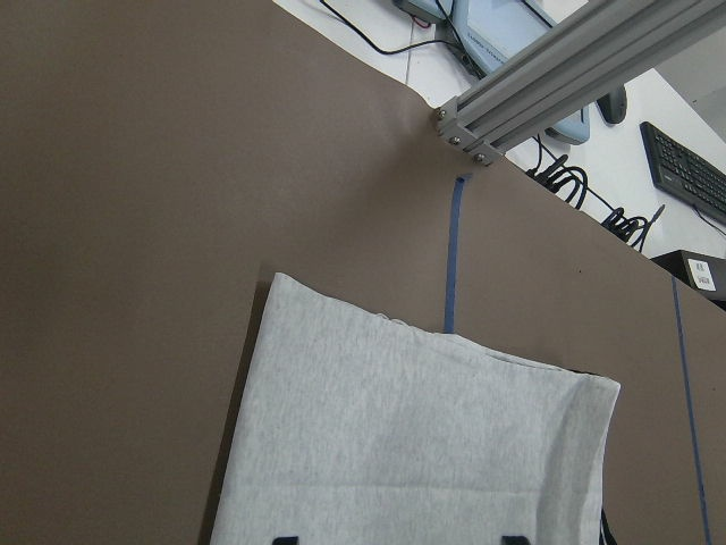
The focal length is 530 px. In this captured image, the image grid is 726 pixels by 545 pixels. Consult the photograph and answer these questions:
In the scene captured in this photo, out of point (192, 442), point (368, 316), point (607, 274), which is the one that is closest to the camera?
point (192, 442)

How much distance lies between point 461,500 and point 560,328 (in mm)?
212

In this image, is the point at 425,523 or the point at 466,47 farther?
the point at 466,47

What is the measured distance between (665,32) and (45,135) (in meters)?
0.384

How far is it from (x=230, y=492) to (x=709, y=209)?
1184 mm

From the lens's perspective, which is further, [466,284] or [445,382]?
[466,284]

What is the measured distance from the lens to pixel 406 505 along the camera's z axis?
34.3cm

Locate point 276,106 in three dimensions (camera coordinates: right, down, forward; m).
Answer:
(-0.062, -0.120, 0.374)

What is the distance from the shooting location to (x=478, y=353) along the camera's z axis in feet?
1.387

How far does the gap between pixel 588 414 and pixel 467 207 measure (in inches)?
8.73

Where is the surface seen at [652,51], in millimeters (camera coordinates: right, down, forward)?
(200, -155, 364)

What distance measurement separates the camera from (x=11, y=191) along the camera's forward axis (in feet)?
0.846

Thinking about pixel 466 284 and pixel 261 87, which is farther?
pixel 466 284

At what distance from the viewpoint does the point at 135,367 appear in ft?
0.881

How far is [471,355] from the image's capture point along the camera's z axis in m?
0.417

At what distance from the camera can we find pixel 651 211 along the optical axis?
96.3cm

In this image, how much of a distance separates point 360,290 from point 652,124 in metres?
0.995

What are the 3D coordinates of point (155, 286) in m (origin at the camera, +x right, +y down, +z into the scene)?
(-0.113, 0.006, 0.287)

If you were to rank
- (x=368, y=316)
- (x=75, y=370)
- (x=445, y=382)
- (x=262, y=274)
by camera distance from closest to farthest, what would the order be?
(x=75, y=370) → (x=262, y=274) → (x=368, y=316) → (x=445, y=382)

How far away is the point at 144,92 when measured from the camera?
316mm

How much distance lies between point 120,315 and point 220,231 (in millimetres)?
78

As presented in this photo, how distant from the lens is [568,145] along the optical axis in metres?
0.839

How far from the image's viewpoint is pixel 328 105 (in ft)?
1.328
